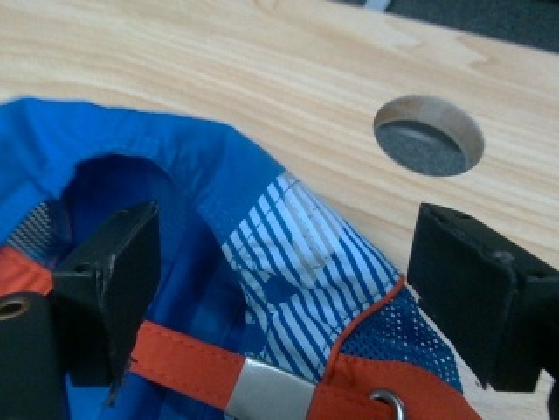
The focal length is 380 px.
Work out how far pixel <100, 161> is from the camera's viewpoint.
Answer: 4.1 in
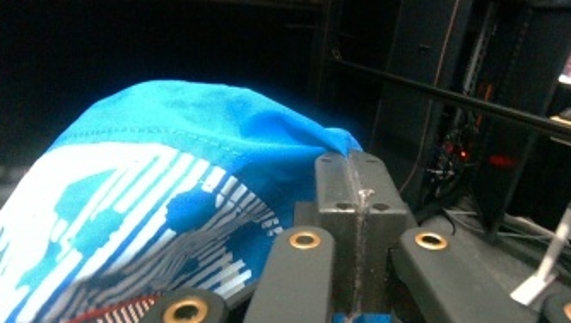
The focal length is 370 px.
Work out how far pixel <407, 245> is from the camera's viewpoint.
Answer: 2.9 in
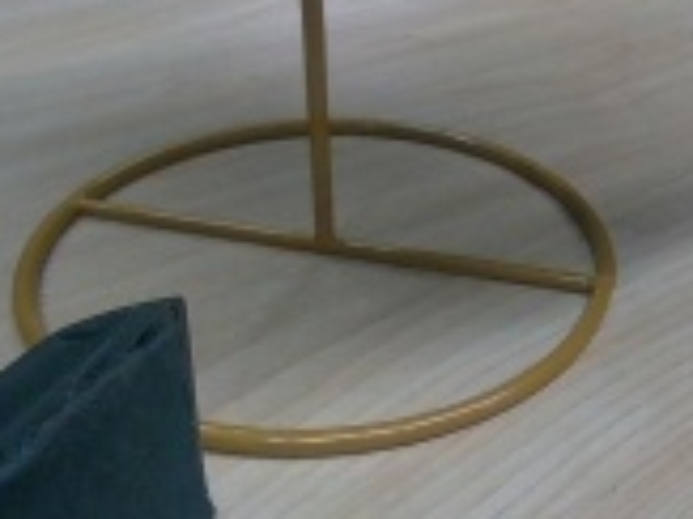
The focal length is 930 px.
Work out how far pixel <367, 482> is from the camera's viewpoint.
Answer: 7.6 in
